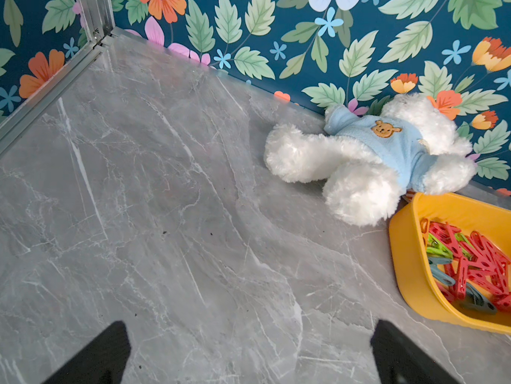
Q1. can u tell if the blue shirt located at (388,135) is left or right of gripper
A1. right

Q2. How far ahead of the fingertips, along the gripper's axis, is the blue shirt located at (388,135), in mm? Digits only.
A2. 269

